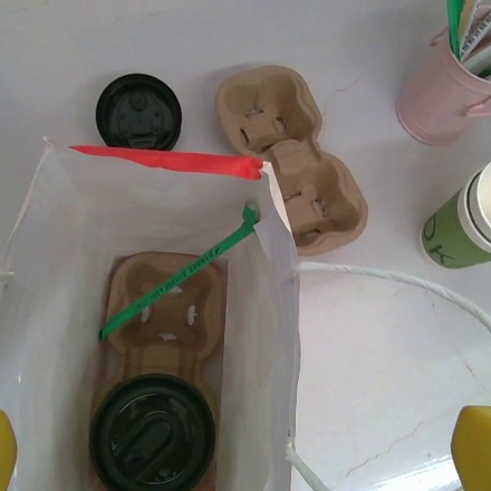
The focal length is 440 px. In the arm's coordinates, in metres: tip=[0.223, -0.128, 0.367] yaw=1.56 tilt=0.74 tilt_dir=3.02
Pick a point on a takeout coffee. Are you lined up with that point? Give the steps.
Takeout coffee: at (152, 439)
Where the gripper would land if it went straight down: (200, 405)
Offset right in the picture ≈ -0.033 m
Offset up in the picture ≈ -0.021 m
Picture right, in the arm's axes = (cos(yaw), sin(yaw)) = (cos(1.56), sin(1.56)) = (0.011, 1.000)
Picture up, in the arm's axes = (-sin(yaw), cos(yaw)) = (-1.000, 0.011)
Move = offset right × picture right + offset up × picture up = -0.033 × (0.011, 1.000) + (-0.021) × (-1.000, 0.011) = (0.021, -0.033) m
Goal = tip + move = (0.223, -0.128) + (0.021, -0.033) = (0.244, -0.161) m
Distance to move = √(0.021² + (-0.033)²) = 0.039 m
Lined up (within 0.02 m)? 0.039 ≥ 0.02, so no
